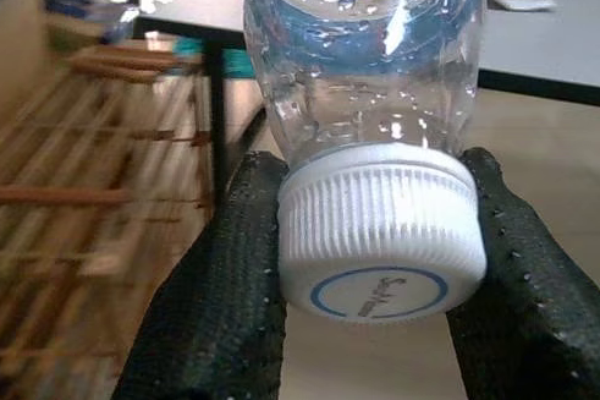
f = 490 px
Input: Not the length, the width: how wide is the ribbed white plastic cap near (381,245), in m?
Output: 0.027 m
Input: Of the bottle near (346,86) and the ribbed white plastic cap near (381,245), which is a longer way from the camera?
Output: The bottle
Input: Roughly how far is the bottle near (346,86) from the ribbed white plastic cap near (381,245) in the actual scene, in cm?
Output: 3.3 cm
